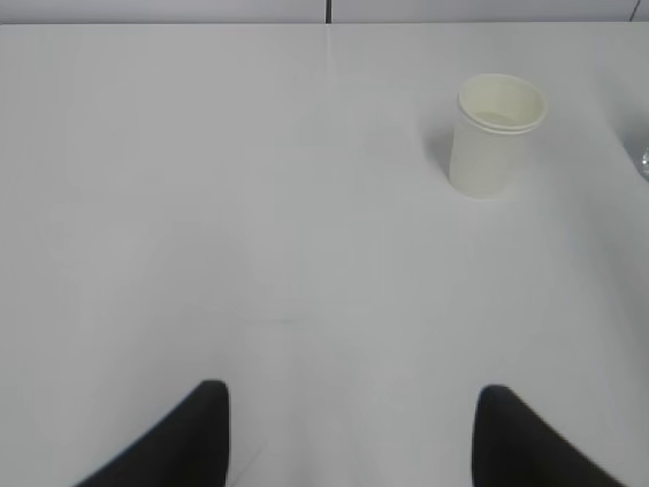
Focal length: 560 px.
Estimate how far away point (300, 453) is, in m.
0.346
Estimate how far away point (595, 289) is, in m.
0.442
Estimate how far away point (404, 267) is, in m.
0.445
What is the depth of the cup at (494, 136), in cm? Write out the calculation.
Real size ≈ 5.9 cm
Edge pixels: (457, 118), (523, 151)
Size in pixels = √((523 − 457)² + (151 − 118)²) = 74 px
Distance from the camera = focal length × real size / size in pixels = 560 × 5.9 / 74 = 44.6 cm
